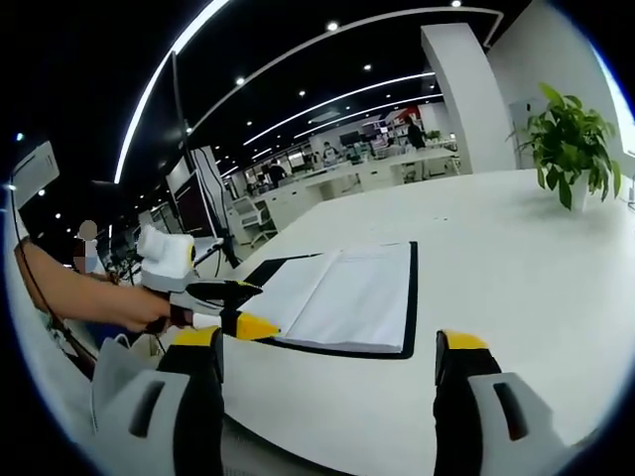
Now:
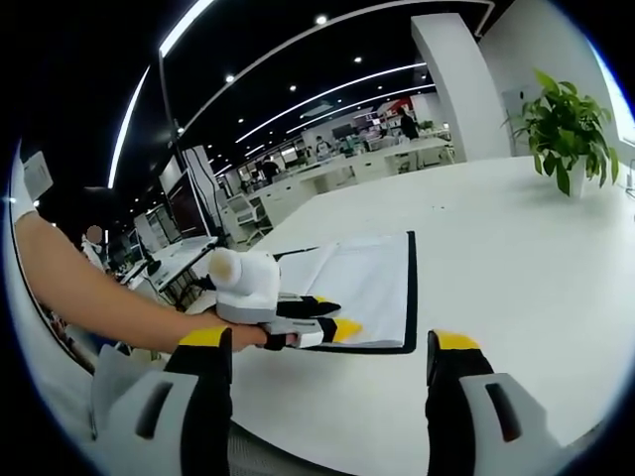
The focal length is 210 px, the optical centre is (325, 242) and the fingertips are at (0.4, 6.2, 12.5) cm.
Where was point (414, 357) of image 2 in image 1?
[412, 362]
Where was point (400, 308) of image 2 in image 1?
[400, 315]
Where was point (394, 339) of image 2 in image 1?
[393, 345]
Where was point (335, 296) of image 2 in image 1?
[337, 300]
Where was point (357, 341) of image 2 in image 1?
[357, 345]
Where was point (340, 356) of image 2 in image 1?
[340, 359]
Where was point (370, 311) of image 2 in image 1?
[371, 317]
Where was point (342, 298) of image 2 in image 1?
[344, 304]
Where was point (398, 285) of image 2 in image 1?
[399, 292]
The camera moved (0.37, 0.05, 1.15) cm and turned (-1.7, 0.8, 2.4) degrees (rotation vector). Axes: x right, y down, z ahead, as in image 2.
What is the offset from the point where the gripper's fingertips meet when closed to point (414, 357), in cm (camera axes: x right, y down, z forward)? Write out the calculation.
Match in image 1: (412, 362)
Lens distortion: too large to triangulate
Estimated depth ≈ 20.8 cm
Right of the camera ≈ 10.6 cm
Down from the camera ≈ 13.8 cm
From the fingertips = (right, down, depth) - fingertips = (10.6, 13.8, 20.8) - (0.4, 6.2, 12.5) = (10.2, 7.6, 8.3) cm
Would closing now pinch that exact spot? no
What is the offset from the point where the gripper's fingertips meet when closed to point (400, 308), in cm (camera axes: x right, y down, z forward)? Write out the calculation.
Match in image 1: (400, 315)
Lens distortion: small
Without the rotation = (400, 315) rotated by (1.7, -0.8, -2.4) degrees = (399, 305)
Disparity in y = 305 - 308 = -3 px, too small to triangulate
Estimated depth ≈ 27.2 cm
Right of the camera ≈ 10.5 cm
Down from the camera ≈ 9.3 cm
From the fingertips = (right, down, depth) - fingertips = (10.5, 9.3, 27.2) - (0.4, 6.2, 12.5) = (10.1, 3.1, 14.7) cm
Would closing now pinch that exact spot? no
